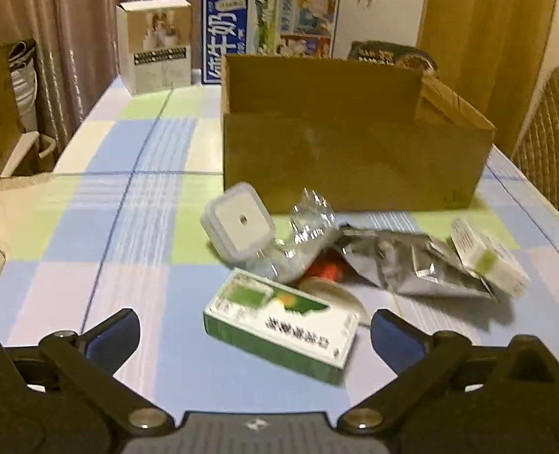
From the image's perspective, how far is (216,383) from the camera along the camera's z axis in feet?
0.828

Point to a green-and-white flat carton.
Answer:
(279, 329)

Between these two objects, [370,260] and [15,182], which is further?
[15,182]

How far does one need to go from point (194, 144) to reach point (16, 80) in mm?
1142

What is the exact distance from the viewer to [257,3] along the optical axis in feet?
2.000

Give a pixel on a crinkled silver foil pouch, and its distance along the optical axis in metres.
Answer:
(411,268), 0.318 metres

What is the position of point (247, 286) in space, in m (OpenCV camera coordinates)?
(-0.025, 0.048, 0.290)

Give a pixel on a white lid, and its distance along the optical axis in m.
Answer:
[239, 225], 0.339 m

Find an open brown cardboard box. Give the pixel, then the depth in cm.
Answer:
[354, 146], 36.7 cm

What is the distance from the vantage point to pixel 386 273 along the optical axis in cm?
33.0

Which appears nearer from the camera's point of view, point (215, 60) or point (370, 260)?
point (370, 260)

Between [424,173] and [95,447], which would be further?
[424,173]

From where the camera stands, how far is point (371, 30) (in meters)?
1.049

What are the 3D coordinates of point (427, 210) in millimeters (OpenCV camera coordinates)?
(191, -21, 446)

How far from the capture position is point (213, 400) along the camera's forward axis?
241 mm

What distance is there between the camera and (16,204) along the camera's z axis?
30.38 inches

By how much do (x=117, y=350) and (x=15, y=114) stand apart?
1.448m

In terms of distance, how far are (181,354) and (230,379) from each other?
1.73 inches

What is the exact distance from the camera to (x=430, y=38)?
2.620ft

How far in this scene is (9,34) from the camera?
118.1 centimetres

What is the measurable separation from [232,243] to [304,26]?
0.536 meters

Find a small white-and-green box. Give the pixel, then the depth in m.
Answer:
(486, 260), 0.283 m
